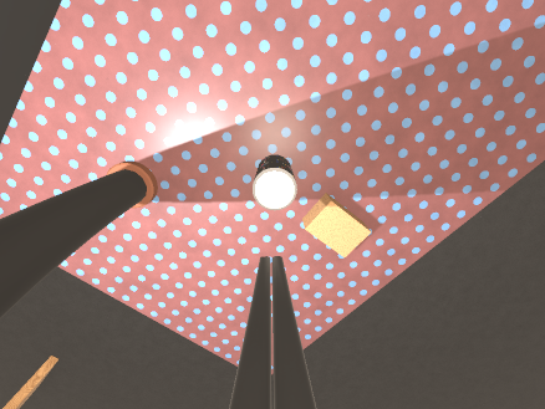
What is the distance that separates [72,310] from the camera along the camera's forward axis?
1.437 meters

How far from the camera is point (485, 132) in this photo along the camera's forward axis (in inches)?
16.81

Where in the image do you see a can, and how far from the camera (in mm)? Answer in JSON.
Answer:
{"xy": [274, 183], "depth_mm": 340}

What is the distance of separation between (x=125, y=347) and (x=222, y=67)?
6.093 feet

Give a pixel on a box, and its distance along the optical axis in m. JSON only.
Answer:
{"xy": [335, 225], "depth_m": 0.444}

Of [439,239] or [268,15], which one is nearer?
[268,15]

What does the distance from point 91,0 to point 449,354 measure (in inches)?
90.38

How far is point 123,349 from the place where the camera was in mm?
1559

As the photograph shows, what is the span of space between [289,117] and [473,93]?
32.1 centimetres

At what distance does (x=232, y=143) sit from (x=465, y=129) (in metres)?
0.429

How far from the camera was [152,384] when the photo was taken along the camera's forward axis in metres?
1.685

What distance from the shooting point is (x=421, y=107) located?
41.3 cm

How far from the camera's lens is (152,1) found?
363mm

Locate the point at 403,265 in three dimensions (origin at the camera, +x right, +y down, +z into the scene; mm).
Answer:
(300, 137, 534)

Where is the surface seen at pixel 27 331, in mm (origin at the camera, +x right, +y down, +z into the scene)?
(-1539, 795, 1504)

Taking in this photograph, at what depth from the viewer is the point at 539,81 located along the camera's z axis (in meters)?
0.396

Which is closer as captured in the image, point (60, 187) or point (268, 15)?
point (268, 15)

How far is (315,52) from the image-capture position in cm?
38.5

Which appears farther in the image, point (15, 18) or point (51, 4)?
point (51, 4)
